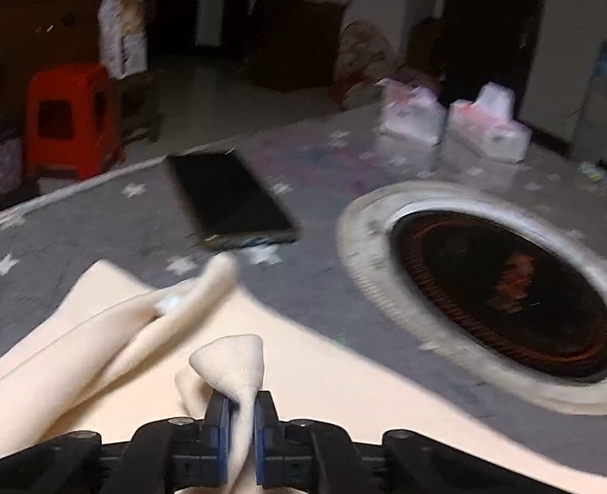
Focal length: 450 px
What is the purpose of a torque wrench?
Tightening fasteners to a specified torque.
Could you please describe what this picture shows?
A dark gripper holds part of a cream-coloured cloth on a grey, star-patterned table, with a black phone-like device, a round dark inset panel, two tissue packs and a red stool also in view.
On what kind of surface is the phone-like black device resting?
A grey tabletop with white star shapes.
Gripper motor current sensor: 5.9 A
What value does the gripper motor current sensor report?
The gripper motor current sensor reports 5.9 A.
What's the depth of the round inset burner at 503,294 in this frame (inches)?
13.5
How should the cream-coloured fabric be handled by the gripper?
Grip gently and avoid snagging it.
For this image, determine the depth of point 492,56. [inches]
163.4
